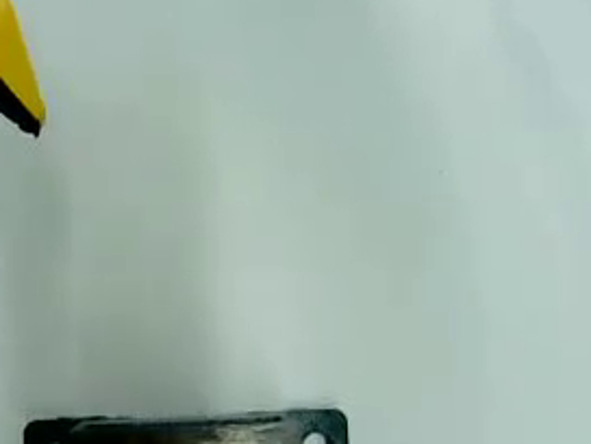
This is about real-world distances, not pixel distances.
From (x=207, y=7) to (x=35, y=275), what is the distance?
0.20 metres

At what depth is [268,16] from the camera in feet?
0.92

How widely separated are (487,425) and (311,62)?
0.729ft

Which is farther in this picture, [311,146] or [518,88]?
[518,88]

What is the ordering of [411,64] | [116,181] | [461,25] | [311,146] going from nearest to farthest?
[116,181]
[311,146]
[411,64]
[461,25]

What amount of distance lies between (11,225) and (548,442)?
1.016 feet

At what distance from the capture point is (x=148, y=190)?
0.21m

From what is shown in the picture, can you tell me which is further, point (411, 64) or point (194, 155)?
point (411, 64)

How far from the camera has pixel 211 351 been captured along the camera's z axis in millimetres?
189

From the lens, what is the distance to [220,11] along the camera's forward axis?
27.4 centimetres

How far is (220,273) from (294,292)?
3.5 cm

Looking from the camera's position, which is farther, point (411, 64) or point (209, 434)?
point (411, 64)

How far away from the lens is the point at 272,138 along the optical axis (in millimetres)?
240

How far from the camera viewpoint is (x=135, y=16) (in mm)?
259

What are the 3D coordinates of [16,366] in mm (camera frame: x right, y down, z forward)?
(-119, 61, 165)

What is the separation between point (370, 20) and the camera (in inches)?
11.83

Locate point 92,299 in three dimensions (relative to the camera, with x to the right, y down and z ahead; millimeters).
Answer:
(-89, 33, 185)

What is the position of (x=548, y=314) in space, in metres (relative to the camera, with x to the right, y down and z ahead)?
(0.155, 0.045, 0.242)

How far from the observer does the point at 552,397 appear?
22.4 centimetres

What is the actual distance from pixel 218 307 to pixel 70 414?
8.0cm

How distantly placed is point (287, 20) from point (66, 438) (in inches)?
10.61

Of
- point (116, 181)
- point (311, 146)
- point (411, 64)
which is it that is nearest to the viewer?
point (116, 181)

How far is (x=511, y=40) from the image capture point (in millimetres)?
341
